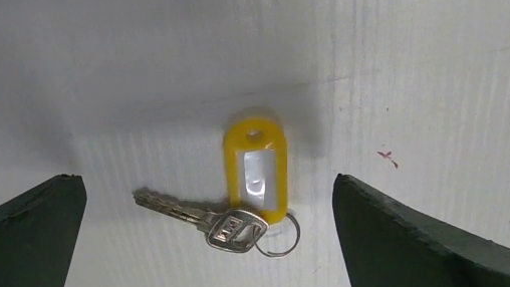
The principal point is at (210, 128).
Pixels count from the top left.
camera frame (x right, y down, z forward): where is the yellow plastic tag relative to the fingertip point, in metres?
(0.018, -0.014, 0.006)

If the gripper's fingertips are the origin and the axes are the camera's (x right, y down, z forward), what are the silver key's coordinates in metres?
(0.011, 0.023, 0.027)

